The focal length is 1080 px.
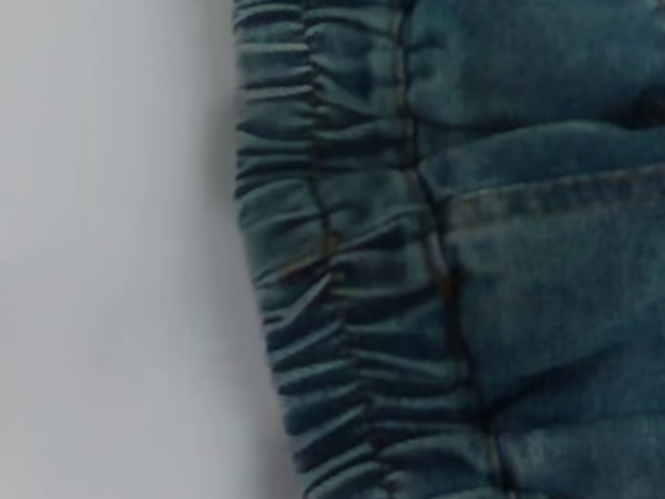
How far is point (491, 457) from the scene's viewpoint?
238 mm

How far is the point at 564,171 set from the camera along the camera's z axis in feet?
0.791

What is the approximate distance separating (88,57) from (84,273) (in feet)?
0.188

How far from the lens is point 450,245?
0.239m

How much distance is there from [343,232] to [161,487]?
70mm

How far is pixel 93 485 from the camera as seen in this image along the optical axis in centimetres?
24.4

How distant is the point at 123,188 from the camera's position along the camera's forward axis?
264mm

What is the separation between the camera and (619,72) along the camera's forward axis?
0.254m

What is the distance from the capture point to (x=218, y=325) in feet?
0.835

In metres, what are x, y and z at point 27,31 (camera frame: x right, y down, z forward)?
(-0.079, -0.057, 0.276)

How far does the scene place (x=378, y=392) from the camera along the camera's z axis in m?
0.240

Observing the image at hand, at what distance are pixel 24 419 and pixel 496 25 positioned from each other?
144 mm

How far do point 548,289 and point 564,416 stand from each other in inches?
1.09

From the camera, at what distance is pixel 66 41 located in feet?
0.903

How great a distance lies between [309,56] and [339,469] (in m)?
0.098

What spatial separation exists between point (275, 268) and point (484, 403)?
55 millimetres

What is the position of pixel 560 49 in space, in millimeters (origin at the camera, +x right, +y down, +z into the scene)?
(53, -47, 256)

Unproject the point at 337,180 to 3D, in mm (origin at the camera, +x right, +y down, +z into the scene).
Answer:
(1, -16, 250)
